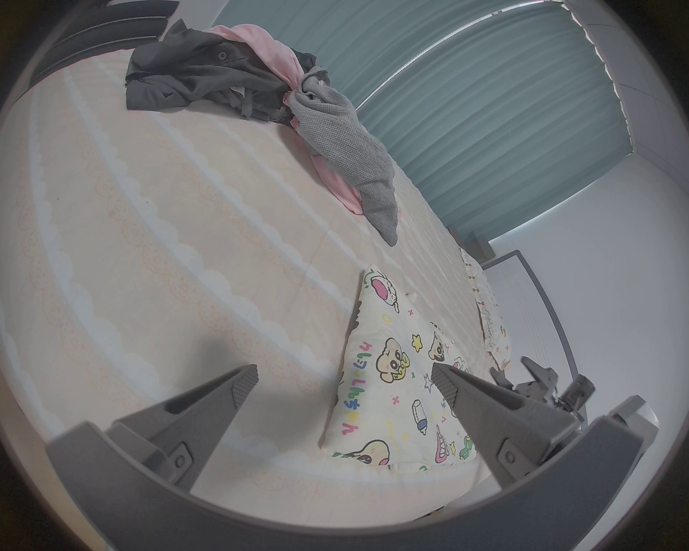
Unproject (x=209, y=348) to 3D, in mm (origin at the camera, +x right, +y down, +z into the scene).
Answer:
(-86, 47, 99)

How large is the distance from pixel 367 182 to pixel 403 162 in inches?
51.89

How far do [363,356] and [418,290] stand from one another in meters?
0.247

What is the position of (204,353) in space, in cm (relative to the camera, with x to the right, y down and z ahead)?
(-8.8, 4.9, 9.5)

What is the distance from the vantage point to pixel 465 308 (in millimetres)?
640

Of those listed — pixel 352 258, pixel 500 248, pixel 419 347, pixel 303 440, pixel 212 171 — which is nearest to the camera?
pixel 303 440

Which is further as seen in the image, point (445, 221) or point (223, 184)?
point (445, 221)

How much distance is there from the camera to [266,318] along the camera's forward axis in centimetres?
13.7

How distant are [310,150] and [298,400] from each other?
0.357 m

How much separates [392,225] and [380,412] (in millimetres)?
318

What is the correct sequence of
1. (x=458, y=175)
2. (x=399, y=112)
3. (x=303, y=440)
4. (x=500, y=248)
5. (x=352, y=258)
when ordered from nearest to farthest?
(x=303, y=440) < (x=352, y=258) < (x=399, y=112) < (x=458, y=175) < (x=500, y=248)

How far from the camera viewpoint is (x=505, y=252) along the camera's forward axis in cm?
130.1

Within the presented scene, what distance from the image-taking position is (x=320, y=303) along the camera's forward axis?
18.2 cm

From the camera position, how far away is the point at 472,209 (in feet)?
4.563

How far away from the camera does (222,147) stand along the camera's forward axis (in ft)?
0.559

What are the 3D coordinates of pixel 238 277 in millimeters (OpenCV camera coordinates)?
(-82, 1, 134)

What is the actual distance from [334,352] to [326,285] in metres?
0.071

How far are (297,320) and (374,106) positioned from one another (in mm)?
1543

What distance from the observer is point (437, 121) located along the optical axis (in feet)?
3.262

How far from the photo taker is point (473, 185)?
124.7 centimetres

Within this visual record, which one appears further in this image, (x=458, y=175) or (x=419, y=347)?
(x=458, y=175)

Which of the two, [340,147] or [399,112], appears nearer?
[340,147]

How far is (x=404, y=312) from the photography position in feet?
0.722
